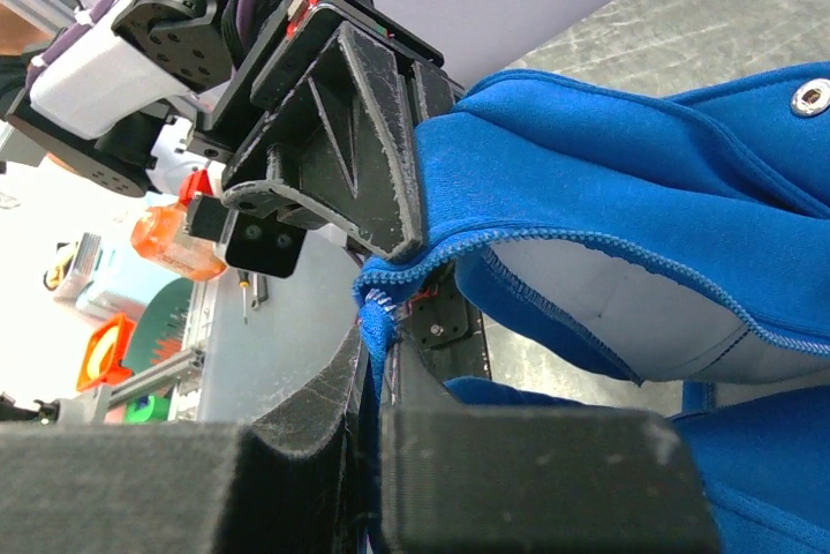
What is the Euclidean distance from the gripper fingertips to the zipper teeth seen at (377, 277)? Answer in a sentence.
The zipper teeth seen at (377, 277) lies roughly 0.023 m from the fingertips.

